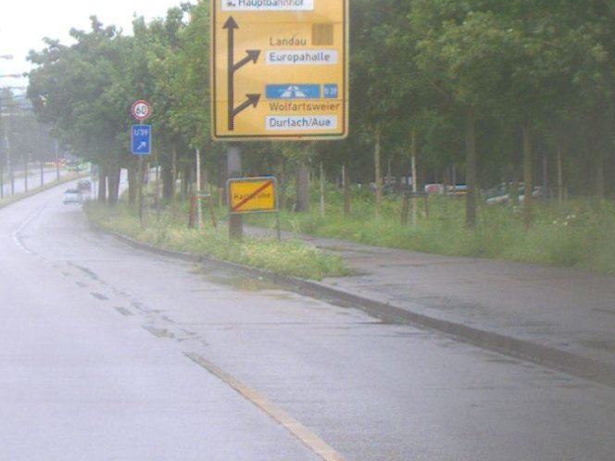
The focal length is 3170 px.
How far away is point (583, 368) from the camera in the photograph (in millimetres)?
27010

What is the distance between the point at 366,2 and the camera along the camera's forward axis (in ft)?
229

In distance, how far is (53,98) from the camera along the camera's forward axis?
69.6 meters

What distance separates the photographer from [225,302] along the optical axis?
228 feet

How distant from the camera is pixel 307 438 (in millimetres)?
19209

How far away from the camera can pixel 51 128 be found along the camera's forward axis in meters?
69.6

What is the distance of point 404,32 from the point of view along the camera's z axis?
2816 inches
